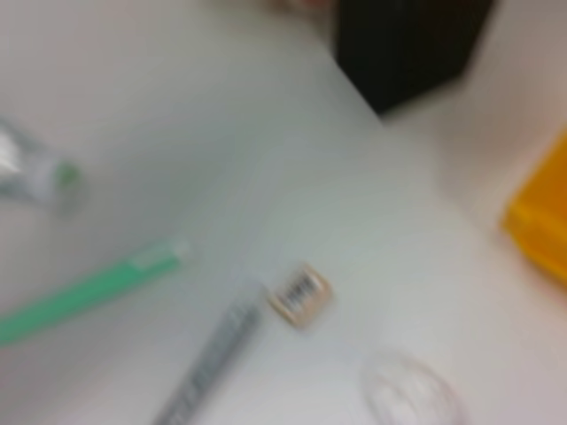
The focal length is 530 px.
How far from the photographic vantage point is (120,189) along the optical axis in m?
0.345

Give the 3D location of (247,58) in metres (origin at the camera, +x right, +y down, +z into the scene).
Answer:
(-0.030, -0.110, 0.382)

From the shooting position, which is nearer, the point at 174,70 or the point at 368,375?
the point at 368,375

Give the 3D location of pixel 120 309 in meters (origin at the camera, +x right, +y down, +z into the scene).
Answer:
(-0.099, 0.056, 0.316)

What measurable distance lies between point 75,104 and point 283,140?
0.480 ft

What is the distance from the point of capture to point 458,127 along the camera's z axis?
0.360m

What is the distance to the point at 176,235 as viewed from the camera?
33.2cm

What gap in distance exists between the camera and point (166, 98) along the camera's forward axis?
371 millimetres

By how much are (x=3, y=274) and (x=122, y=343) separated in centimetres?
8.8

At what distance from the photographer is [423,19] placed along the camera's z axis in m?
0.319

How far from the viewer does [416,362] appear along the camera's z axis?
0.984 feet

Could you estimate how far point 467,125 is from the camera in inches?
14.19

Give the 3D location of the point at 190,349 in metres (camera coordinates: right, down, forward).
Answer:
(-0.056, 0.077, 0.305)

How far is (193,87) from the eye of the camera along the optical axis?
374 mm

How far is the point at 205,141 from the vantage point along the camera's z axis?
35.7 centimetres

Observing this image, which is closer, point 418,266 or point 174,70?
point 418,266

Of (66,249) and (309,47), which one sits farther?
(309,47)

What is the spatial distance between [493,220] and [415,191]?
50 mm

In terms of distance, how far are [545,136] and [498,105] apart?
0.036m

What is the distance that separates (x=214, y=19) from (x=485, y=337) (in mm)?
284
